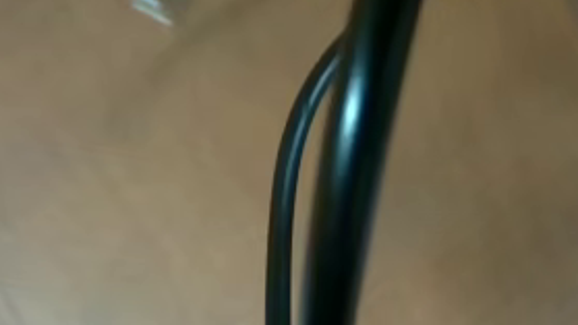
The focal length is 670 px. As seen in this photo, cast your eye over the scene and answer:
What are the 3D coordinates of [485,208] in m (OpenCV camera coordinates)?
(0.042, 0.009, 0.144)

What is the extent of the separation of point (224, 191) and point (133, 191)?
0.073ft

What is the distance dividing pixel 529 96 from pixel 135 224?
0.305 ft

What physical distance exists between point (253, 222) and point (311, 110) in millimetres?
29

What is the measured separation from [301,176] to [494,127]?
44 millimetres

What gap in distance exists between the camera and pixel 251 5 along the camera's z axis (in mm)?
161

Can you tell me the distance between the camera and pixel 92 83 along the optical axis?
0.165 m

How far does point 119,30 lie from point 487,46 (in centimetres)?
8.9

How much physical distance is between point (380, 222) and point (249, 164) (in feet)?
0.106

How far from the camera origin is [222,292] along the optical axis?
0.151m

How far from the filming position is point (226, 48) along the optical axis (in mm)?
160

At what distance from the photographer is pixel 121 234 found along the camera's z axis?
6.19 inches

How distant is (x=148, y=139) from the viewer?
16.0 cm

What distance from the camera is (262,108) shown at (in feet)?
0.513

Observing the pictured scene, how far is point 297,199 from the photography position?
15.5 cm

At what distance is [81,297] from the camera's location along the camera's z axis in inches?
6.16

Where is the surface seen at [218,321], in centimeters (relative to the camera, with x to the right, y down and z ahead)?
(-1.6, 3.5, 15.0)

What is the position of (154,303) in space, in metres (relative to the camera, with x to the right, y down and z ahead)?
(-0.030, 0.032, 0.153)
